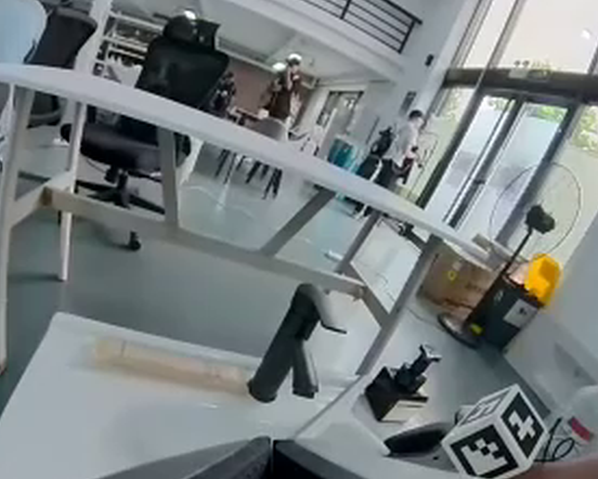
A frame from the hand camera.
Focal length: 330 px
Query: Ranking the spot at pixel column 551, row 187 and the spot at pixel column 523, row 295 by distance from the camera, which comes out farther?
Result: the spot at pixel column 551, row 187
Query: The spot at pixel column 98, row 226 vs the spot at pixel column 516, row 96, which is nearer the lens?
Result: the spot at pixel column 98, row 226
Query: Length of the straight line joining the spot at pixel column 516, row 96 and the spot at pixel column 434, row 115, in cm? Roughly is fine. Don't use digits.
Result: one hundred fifty-one centimetres
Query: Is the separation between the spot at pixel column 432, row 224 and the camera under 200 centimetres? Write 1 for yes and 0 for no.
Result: 1
